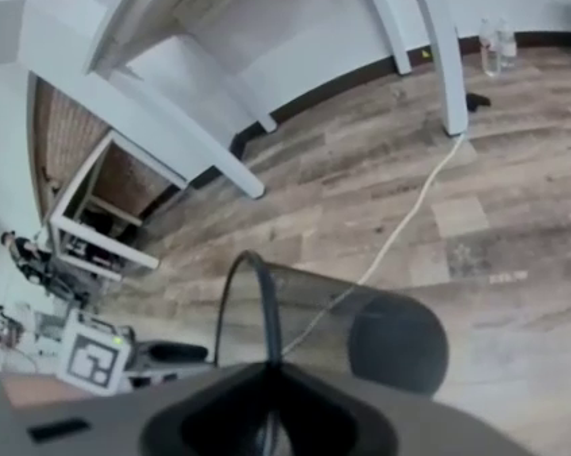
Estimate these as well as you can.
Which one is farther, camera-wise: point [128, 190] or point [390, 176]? point [128, 190]
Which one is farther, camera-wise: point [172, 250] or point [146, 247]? point [146, 247]
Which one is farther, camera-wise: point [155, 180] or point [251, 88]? point [155, 180]
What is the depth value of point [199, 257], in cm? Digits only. 93.2
